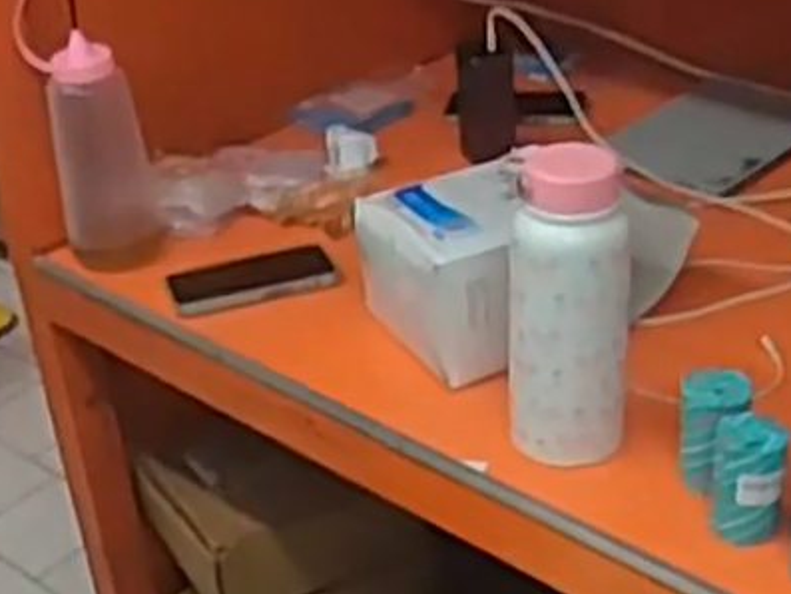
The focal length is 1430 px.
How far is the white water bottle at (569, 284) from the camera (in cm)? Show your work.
Opposite edges: (569, 141), (569, 467)
True size ≈ 24.1 cm
Apparent size = 467 − 141 = 326 px
Depth = focal length × true size / apparent size = 1430 × 24.1 / 326 = 105.7 cm
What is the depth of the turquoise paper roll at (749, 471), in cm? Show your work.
Opposite edges: (755, 412), (739, 546)
True size ≈ 9.4 cm
Apparent size = √((755 − 739)² + (546 − 412)²) = 135 px
Depth = focal length × true size / apparent size = 1430 × 9.4 / 135 = 99.6 cm
